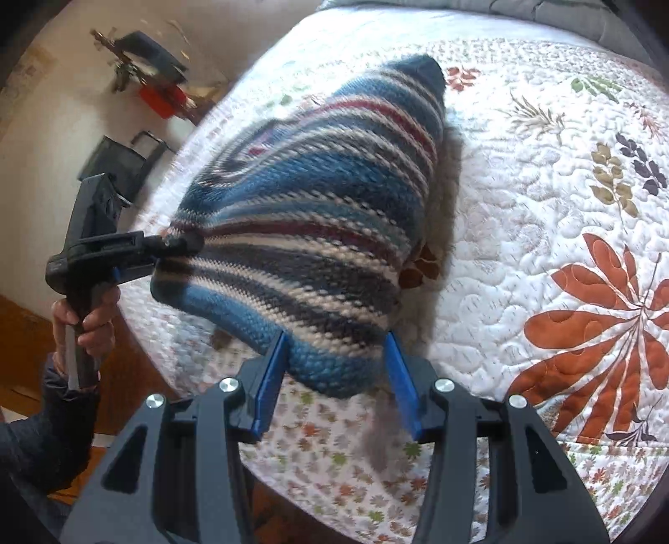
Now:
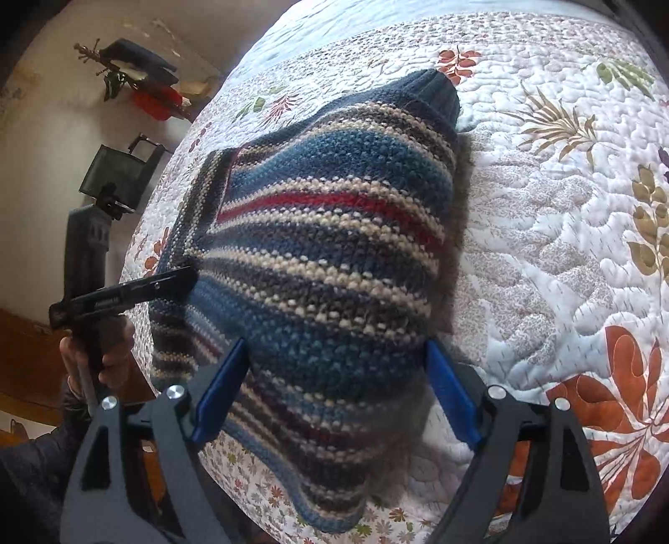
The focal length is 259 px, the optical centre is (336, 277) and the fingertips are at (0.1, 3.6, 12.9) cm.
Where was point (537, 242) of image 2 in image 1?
[524, 182]
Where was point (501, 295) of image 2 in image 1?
[504, 213]
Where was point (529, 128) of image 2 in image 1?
[514, 120]
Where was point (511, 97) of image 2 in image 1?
[502, 100]
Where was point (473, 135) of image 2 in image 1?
[474, 123]
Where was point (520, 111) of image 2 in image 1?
[508, 109]
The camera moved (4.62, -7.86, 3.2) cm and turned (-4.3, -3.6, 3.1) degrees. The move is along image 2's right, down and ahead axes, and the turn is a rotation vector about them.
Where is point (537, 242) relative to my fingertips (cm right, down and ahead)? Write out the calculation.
Same point in image 1: (524, 182)
Lens distortion: too large to triangulate
Estimated depth ≈ 11.2 cm
Right of the camera ≈ 11.3 cm
Down from the camera ≈ -2.0 cm
Offset = (right, down, depth) - fingertips = (11.3, -2.0, 11.2) - (0.1, 3.6, 12.9) = (11.2, -5.6, -1.7) cm
Is that point where the fingertips would close? no
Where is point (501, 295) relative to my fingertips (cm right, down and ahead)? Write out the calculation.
Same point in image 1: (504, 213)
Lens distortion: too large to triangulate
Estimated depth ≈ 12.2 cm
Right of the camera ≈ 9.1 cm
Down from the camera ≈ 1.0 cm
Offset = (right, down, depth) - fingertips = (9.1, 1.0, 12.2) - (0.1, 3.6, 12.9) = (9.0, -2.6, -0.7) cm
Is that point where the fingertips would close? no
